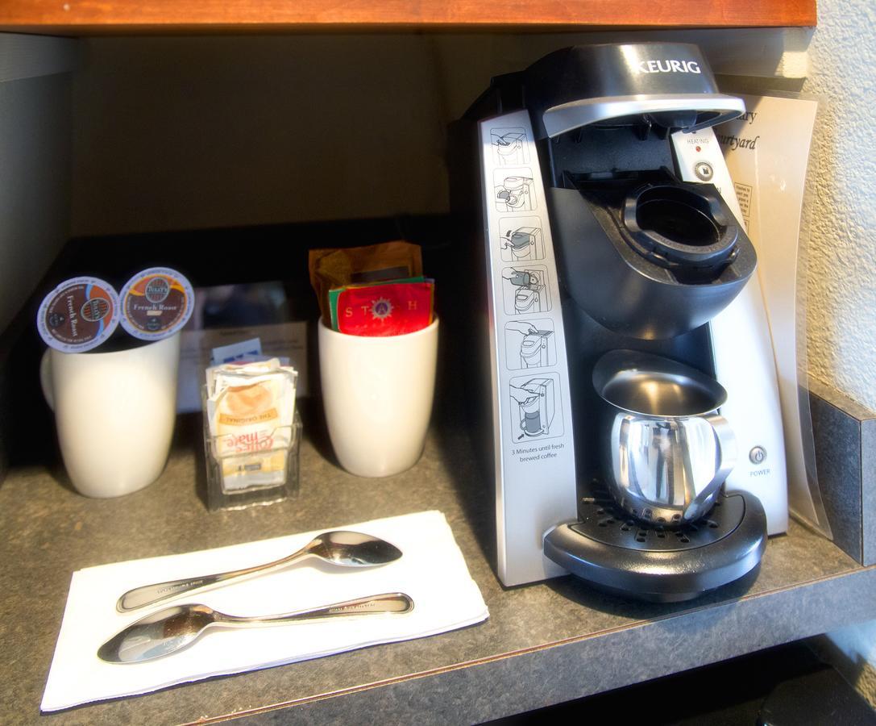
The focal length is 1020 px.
Along the viewing direction, how far away is the keurig coffee maker in cm? Just the number.

50.5

Along the viewing direction, how far away is the white paper napkin in cm? Just the number.

52.5

Along the viewing direction, how far away is the metal spoon at column 202, row 616 in cm? Just the number.

50.0

Along the viewing direction, how far away is the coffee maker drip tray in cm? Just the number.

49.7

Along the viewing direction, how far away is the white ceramic cup at column 113, row 414 in cm? Just the number.

58.0

